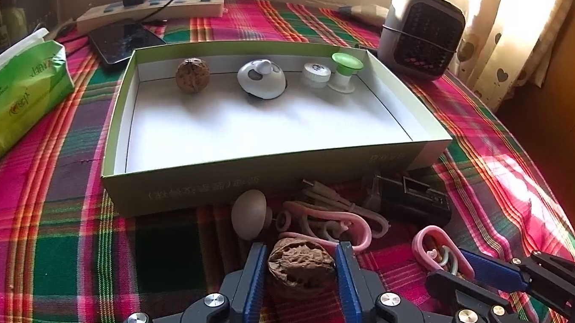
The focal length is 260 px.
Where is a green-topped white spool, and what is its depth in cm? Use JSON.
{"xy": [346, 71], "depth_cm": 23.4}
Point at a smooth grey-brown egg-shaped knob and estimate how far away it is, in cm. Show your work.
Location: (249, 213)
Edge pixels: (241, 194), (259, 235)
Apparent size = sqrt((259 - 241)^2 + (235 - 194)^2) = 45 px
Physical size ≈ 2.2 cm
Depth = focal length * physical size / apparent size = 260 * 2.2 / 45 = 12.7 cm
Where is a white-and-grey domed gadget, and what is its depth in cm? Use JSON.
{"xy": [261, 80], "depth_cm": 20.3}
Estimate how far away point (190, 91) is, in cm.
19.1
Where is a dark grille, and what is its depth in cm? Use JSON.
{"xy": [422, 43], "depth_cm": 28.9}
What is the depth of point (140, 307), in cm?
9.8
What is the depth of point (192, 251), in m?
0.124
